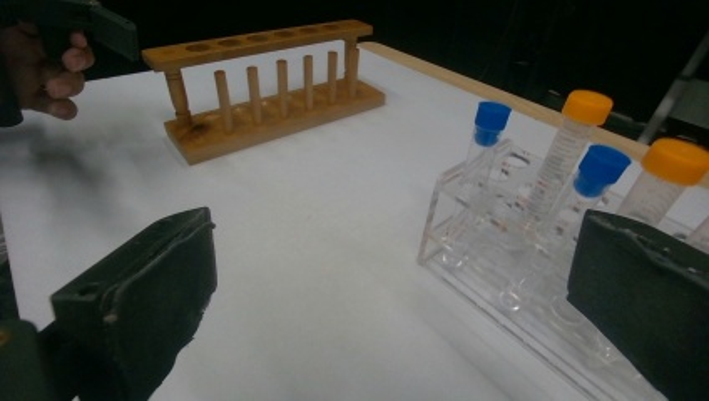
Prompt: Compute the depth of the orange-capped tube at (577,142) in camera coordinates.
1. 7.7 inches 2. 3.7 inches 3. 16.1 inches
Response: 1

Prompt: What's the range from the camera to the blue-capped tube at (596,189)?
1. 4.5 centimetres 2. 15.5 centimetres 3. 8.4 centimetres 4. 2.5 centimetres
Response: 2

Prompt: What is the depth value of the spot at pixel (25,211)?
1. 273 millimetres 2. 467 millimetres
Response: 1

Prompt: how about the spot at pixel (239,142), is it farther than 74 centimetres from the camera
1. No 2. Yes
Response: 1

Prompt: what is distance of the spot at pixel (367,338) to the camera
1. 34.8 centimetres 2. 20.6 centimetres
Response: 2

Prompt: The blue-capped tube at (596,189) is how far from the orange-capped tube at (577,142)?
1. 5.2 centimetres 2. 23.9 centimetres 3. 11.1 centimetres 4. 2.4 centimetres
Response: 1

